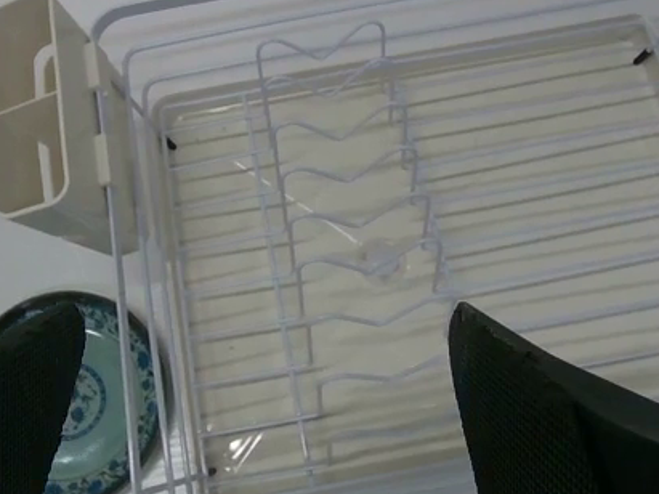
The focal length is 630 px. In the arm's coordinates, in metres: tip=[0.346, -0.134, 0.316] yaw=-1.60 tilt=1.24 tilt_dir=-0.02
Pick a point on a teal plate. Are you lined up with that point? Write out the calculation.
Teal plate: at (88, 472)
Going straight down, the gripper lands at: (289, 418)
Error right in the picture ≈ -0.135 m
Error up in the picture ≈ -0.035 m
Picture right, in the arm's axes = (cos(yaw), sin(yaw)) = (cos(-1.60), sin(-1.60)) = (-0.029, -1.000)
Picture up, in the arm's axes = (-sin(yaw), cos(yaw)) = (1.000, -0.029)
Move = error right · picture right + error up · picture up = -0.135 · (-0.029, -1.000) + (-0.035) · (1.000, -0.029) = (-0.031, 0.136) m
New position = tip + move = (0.346, -0.134) + (-0.031, 0.136) = (0.315, 0.002) m
Length of the move = √((-0.031)² + 0.136²) = 0.139 m
Lined up (within 0.02 m)? 0.139 ≥ 0.02, so no
